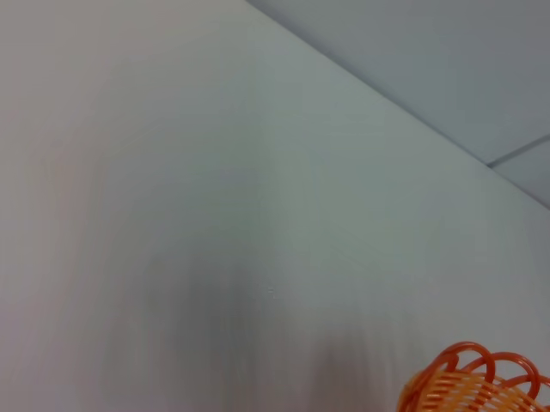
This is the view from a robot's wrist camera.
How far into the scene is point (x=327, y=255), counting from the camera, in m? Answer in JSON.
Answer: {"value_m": 0.343}
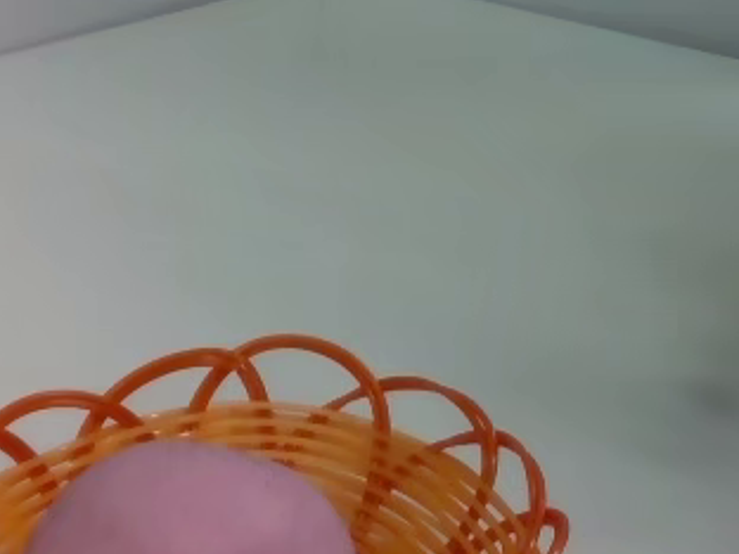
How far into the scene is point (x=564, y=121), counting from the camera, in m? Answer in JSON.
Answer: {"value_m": 0.727}
